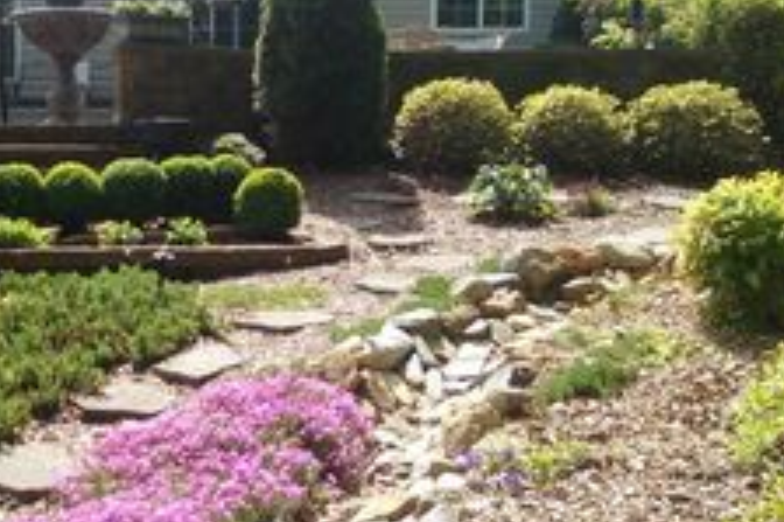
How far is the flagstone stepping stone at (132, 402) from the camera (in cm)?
613.3
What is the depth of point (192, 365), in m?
6.62
